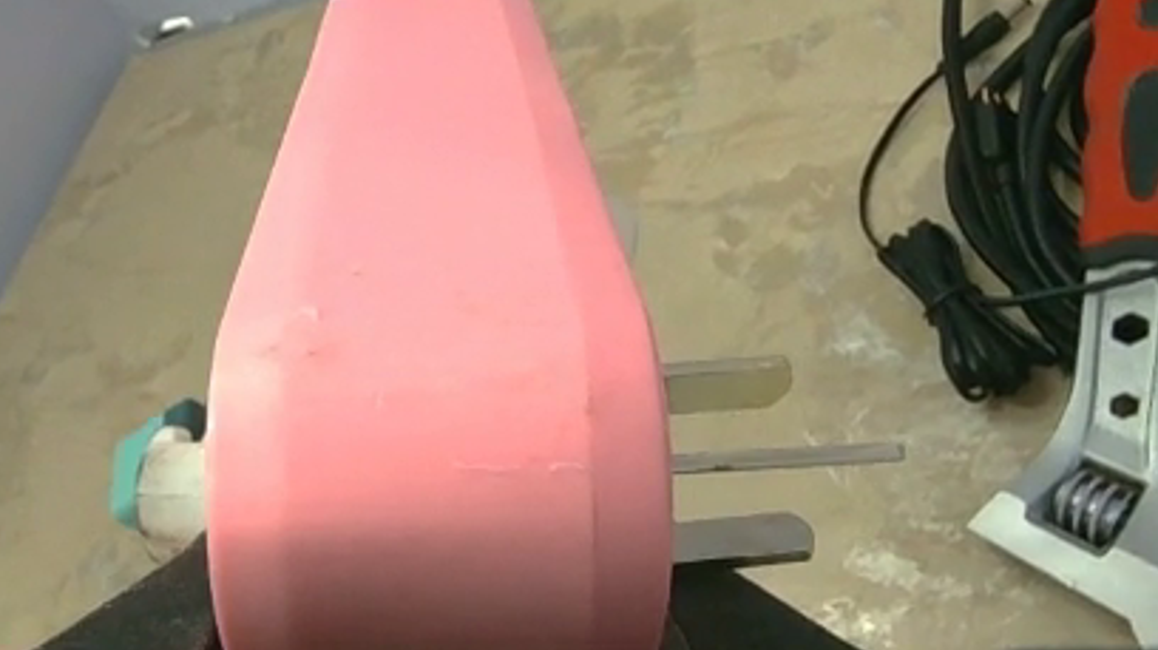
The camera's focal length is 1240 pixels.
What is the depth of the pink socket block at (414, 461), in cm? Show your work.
Real size ~ 3.0 cm
Opposite edges: (208, 461), (668, 461)
Apparent size = 668 - 208 = 460 px
Distance = focal length * real size / apparent size = 1240 * 3.0 / 460 = 8.1 cm
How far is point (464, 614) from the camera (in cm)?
7.9
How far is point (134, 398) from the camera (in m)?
0.584
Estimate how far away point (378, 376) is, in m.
0.080
